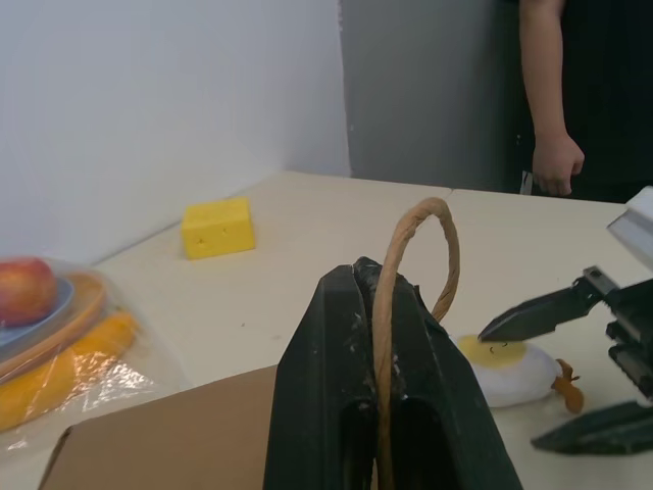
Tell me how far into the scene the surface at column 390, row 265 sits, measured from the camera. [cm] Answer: 7.2
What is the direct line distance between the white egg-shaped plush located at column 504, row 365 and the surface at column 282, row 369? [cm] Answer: 25.6
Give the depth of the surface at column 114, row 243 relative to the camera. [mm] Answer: 590
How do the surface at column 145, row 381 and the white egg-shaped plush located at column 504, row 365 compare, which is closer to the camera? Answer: white egg-shaped plush located at column 504, row 365
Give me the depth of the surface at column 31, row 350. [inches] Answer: 12.8
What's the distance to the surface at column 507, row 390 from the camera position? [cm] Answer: 27.5
